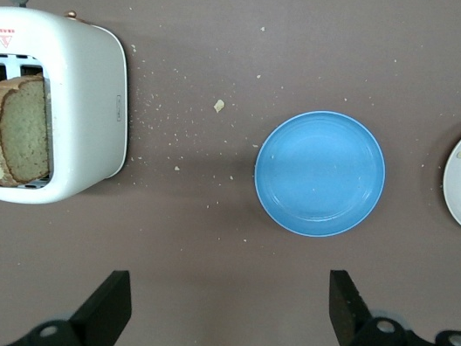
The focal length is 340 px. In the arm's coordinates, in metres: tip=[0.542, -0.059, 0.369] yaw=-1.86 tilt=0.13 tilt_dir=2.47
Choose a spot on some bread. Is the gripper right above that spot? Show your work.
Bread: pixel (11, 107)
Spot straight below the gripper: (257, 139)
Gap right in the image ≈ -0.227 m
Gap up in the image ≈ 0.073 m
Image right, in the arm's axes = (cos(yaw), sin(yaw)) = (cos(-1.86), sin(-1.86)) = (-0.285, -0.958)
Image up, in the arm's axes = (-sin(yaw), cos(yaw)) = (0.958, -0.285)
Move = gap right * image right + gap up * image up = -0.227 * (-0.285, -0.958) + 0.073 * (0.958, -0.285) = (0.135, 0.197) m
New position = tip + move = (0.542, -0.059) + (0.135, 0.197) = (0.677, 0.138) m
Distance to move = sqrt(0.135^2 + 0.197^2) = 0.239 m
Lined up (within 0.02 m)? 0.239 >= 0.02, so no
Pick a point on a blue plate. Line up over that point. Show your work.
Blue plate: pixel (320, 168)
Spot straight below the gripper: (257, 139)
Gap right in the image ≈ 0.099 m
Gap up in the image ≈ -0.047 m
Image right, in the arm's axes = (cos(yaw), sin(yaw)) = (cos(-1.86), sin(-1.86)) = (-0.285, -0.958)
Image up, in the arm's axes = (-sin(yaw), cos(yaw)) = (0.958, -0.285)
Move = gap right * image right + gap up * image up = 0.099 * (-0.285, -0.958) + (-0.047) * (0.958, -0.285) = (-0.073, -0.081) m
New position = tip + move = (0.542, -0.059) + (-0.073, -0.081) = (0.469, -0.140) m
Distance to move = sqrt((-0.073)^2 + (-0.081)^2) = 0.109 m
Lined up already (within 0.02 m)? 0.109 >= 0.02, so no
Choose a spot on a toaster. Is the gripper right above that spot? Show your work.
Toaster: pixel (16, 41)
Spot straight below the gripper: (257, 139)
Gap right in the image ≈ -0.250 m
Gap up in the image ≈ 0.139 m
Image right, in the arm's axes = (cos(yaw), sin(yaw)) = (cos(-1.86), sin(-1.86)) = (-0.285, -0.958)
Image up, in the arm's axes = (-sin(yaw), cos(yaw)) = (0.958, -0.285)
Move = gap right * image right + gap up * image up = -0.250 * (-0.285, -0.958) + 0.139 * (0.958, -0.285) = (0.204, 0.200) m
New position = tip + move = (0.542, -0.059) + (0.204, 0.200) = (0.746, 0.141) m
Distance to move = sqrt(0.204^2 + 0.200^2) = 0.286 m
Lined up (within 0.02 m)? 0.286 >= 0.02, so no
